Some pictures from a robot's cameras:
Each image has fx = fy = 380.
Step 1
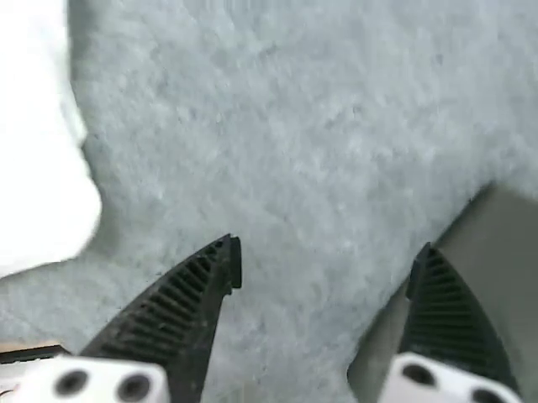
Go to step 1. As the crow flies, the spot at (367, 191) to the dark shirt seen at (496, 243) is 3.0 inches.
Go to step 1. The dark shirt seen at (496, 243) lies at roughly 8.2 inches from the camera.
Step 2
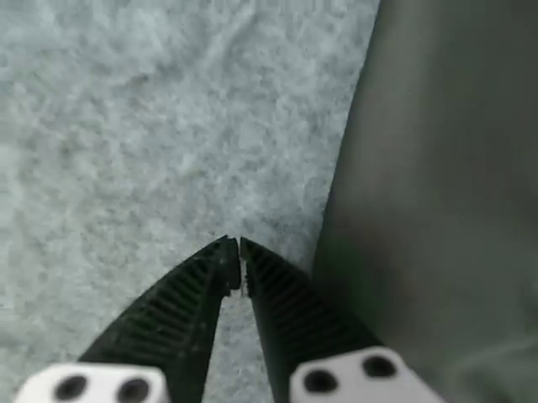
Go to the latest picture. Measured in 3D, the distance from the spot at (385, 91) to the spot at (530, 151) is 1.9 inches.
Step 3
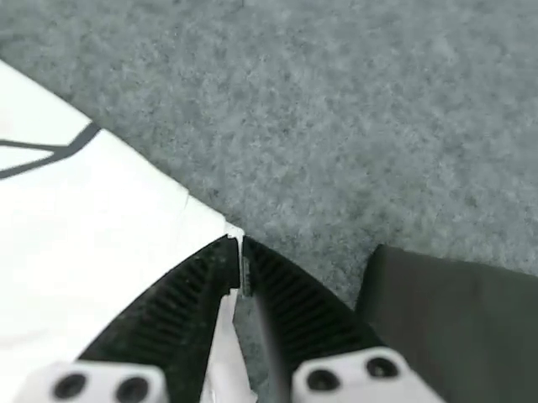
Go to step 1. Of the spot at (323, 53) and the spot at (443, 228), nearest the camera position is the spot at (323, 53).
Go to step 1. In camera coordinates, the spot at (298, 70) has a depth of 7.4 inches.
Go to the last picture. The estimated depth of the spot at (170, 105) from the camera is 6.3 inches.
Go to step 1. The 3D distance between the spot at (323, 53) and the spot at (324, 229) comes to 3.8 inches.
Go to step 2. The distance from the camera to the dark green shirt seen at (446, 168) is 4.6 inches.
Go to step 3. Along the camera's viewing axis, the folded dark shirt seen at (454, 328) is 7.4 inches out.
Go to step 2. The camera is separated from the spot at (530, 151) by 4.5 inches.
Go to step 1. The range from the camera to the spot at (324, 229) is 8.8 inches.
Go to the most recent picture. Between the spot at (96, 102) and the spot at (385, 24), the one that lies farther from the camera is the spot at (385, 24).
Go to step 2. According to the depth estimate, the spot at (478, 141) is 4.5 inches from the camera.
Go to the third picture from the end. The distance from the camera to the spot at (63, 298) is 9.8 inches.
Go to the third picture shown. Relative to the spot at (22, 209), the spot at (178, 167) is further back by 0.9 inches.
